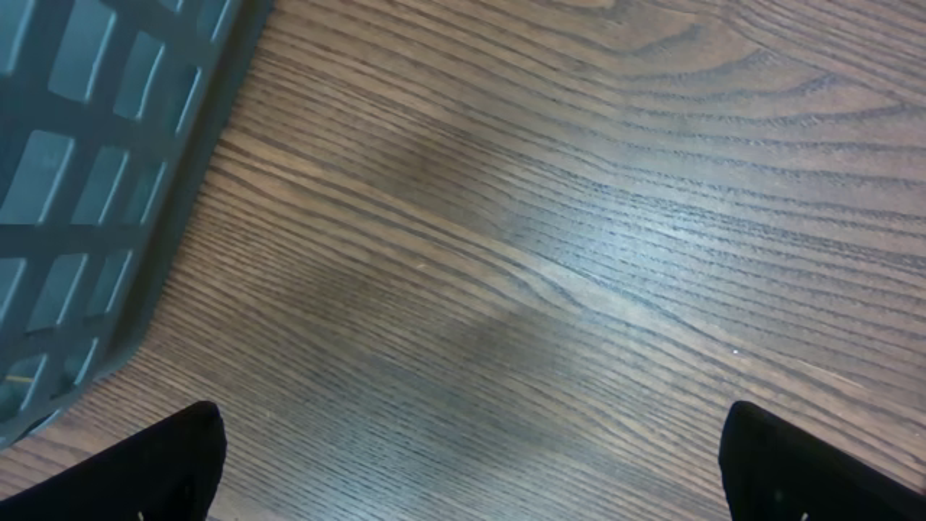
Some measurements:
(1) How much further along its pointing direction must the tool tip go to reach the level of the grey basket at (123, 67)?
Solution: 0.077 m
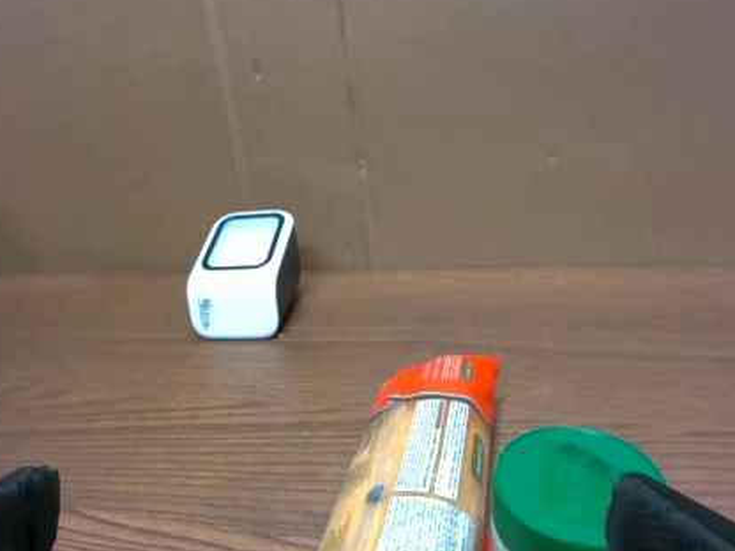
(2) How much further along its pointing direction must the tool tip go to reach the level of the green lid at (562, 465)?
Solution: 0.114 m
